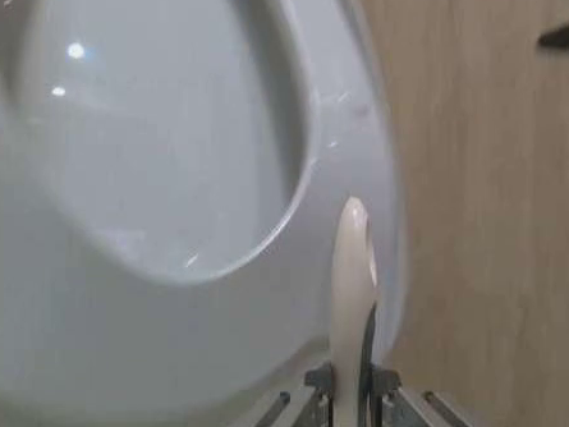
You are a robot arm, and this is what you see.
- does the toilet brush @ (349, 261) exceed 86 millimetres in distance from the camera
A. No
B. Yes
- B
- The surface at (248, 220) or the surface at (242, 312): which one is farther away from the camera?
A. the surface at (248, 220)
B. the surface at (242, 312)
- A
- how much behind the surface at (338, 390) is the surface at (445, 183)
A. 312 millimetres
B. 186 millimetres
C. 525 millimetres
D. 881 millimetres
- C
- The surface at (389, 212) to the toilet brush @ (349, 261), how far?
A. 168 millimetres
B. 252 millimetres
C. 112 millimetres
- A
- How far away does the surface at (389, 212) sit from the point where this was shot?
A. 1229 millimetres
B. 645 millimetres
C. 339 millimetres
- C
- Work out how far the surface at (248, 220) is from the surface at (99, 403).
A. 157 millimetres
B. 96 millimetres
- A
